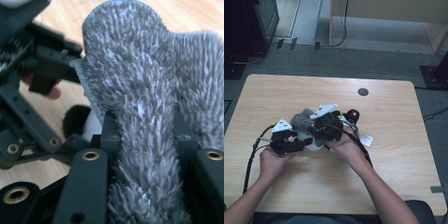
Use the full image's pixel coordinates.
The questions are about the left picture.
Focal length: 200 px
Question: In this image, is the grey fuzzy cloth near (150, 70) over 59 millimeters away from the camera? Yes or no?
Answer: yes

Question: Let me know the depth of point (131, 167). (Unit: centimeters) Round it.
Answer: 7 centimeters

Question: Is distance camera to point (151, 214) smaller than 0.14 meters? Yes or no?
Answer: yes

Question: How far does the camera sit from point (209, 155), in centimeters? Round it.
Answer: 7 centimeters

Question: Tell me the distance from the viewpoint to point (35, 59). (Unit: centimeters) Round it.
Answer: 16 centimeters

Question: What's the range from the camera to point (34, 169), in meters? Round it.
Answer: 0.22 meters

